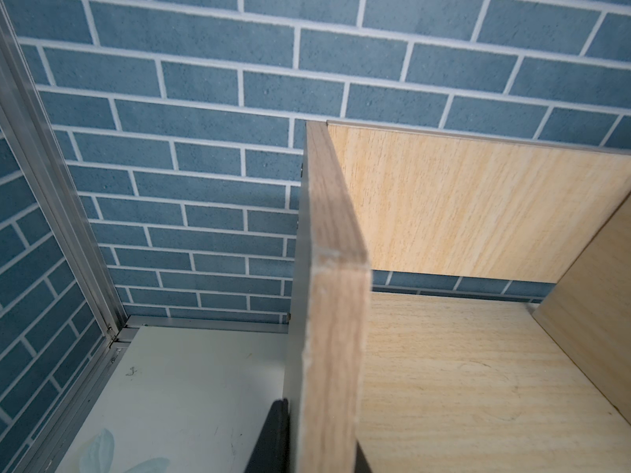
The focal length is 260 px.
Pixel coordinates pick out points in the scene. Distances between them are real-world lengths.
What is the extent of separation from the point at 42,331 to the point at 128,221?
17.8 centimetres

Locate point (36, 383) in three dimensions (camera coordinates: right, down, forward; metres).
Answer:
(-0.385, 0.189, 0.344)

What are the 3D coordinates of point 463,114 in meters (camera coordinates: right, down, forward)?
(0.179, -0.138, 0.334)

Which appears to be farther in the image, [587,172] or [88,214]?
[88,214]

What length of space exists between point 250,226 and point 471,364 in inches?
12.78

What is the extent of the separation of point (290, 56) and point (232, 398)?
428 mm

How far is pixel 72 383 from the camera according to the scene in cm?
40.1

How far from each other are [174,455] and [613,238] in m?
0.533

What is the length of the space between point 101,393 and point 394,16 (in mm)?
589

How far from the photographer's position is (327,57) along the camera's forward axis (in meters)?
0.306

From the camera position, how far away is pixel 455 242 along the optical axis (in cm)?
26.5

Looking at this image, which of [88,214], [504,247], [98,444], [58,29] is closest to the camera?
[504,247]

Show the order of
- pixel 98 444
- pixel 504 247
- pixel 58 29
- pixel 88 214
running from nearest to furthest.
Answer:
pixel 504 247 < pixel 58 29 < pixel 98 444 < pixel 88 214

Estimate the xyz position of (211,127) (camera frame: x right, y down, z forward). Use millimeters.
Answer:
(-133, -129, 339)

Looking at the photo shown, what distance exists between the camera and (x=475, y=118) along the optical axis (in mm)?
335

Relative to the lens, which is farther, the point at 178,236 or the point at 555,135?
the point at 178,236

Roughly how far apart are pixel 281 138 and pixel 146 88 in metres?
0.166

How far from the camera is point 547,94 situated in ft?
1.069

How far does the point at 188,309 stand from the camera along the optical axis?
0.498 metres

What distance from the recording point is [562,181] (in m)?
0.284

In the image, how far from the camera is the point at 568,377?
191mm

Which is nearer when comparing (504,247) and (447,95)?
(504,247)

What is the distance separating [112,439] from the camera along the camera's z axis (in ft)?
1.056
